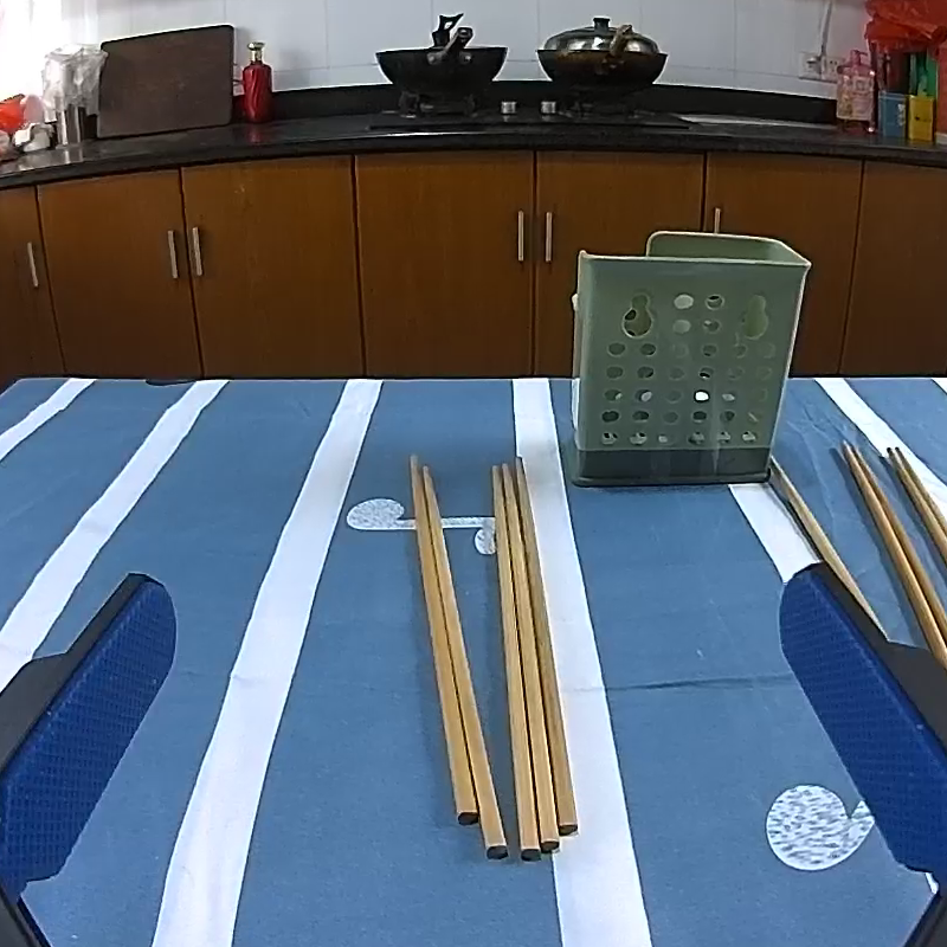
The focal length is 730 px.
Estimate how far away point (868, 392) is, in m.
0.56
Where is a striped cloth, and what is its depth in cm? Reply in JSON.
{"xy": [274, 903], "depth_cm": 18.3}
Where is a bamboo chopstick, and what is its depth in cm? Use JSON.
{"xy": [503, 551], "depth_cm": 37.0}
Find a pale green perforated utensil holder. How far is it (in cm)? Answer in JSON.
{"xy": [688, 327], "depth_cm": 39.9}
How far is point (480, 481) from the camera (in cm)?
44.3
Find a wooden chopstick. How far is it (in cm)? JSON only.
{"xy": [437, 535], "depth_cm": 38.4}
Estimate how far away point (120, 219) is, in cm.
145.6
